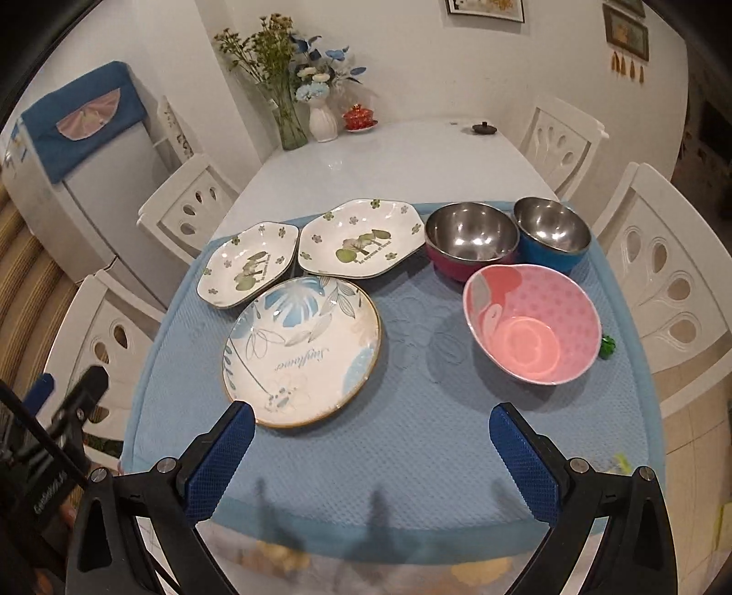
Question: I need to know which is nearer the camera, the red lidded cup at pixel x=359, y=117 or the magenta shell at pixel x=470, y=238.
Answer: the magenta shell

Question: What depth does the camera see the round blue-leaf plate at pixel x=303, y=350 at? Measure in mm.
Answer: 325 mm

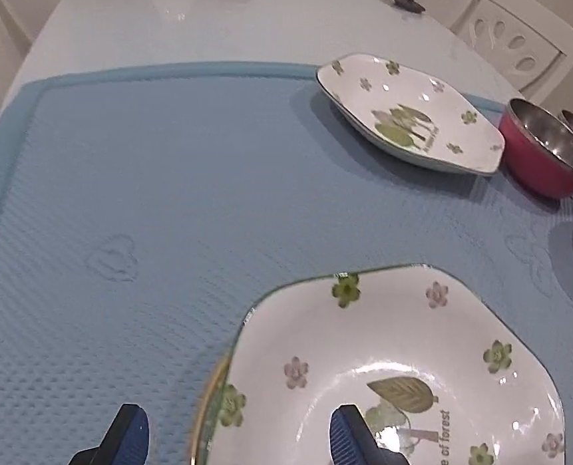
Question: I need to know which is nearer the camera, the gold-rimmed plate at pixel x=199, y=456 or the white table at pixel x=240, y=17.
Answer: the gold-rimmed plate

Question: What depth does the camera see the spot at x=398, y=169 at? Measure in mm.
Answer: 334 mm

